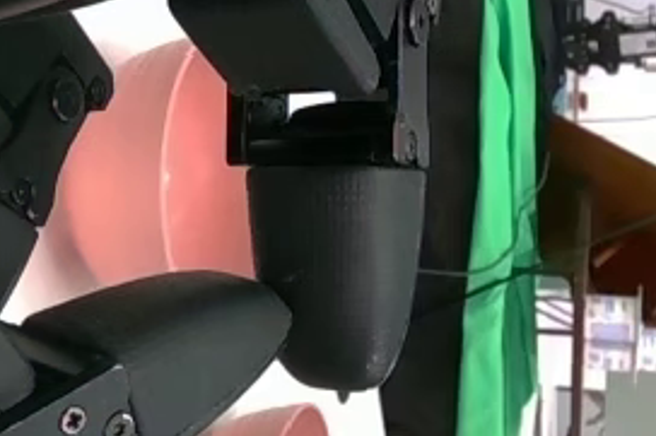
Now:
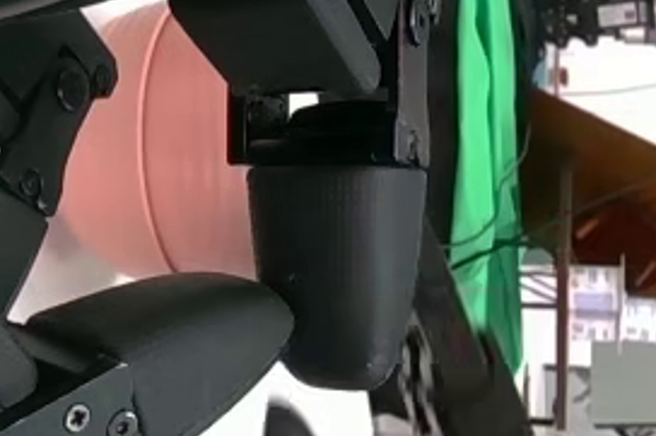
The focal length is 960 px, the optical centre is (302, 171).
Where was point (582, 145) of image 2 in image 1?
[601, 173]
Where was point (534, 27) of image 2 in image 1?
[554, 54]
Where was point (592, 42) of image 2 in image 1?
[612, 69]
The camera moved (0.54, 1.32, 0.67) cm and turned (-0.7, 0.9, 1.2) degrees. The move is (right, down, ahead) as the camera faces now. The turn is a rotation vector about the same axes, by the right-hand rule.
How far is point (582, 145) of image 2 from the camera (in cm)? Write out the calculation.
Match in image 1: (601, 173)
Lens distortion: small
With the camera's turn undone = (601, 173) rotated by (0.7, -0.9, -1.2) degrees = (584, 155)
Disparity in y = 155 - 145 = 10 px
Pixels from centre = 155 - 171 = -16 px
Depth = (focal length × move down - pixels from centre × move ahead) / disparity = (960 × 1.32 - (-16) × 0.67) / 10 = (1267.2 - (-10.72)) / 10 = 1277.92 / 10 = 127.8 cm
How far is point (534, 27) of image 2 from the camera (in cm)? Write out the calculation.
Match in image 1: (554, 54)
Lens distortion: small
With the camera's turn undone = (554, 54) rotated by (0.7, -0.9, -1.2) degrees = (536, 37)
Disparity in y = 37 - 27 = 10 px
Pixels from centre = 37 - 171 = -134 px
Depth = (focal length × move down - pixels from centre × move ahead) / disparity = (960 × 1.32 - (-134) × 0.67) / 10 = (1267.2 - (-89.78)) / 10 = 1356.98 / 10 = 135.7 cm
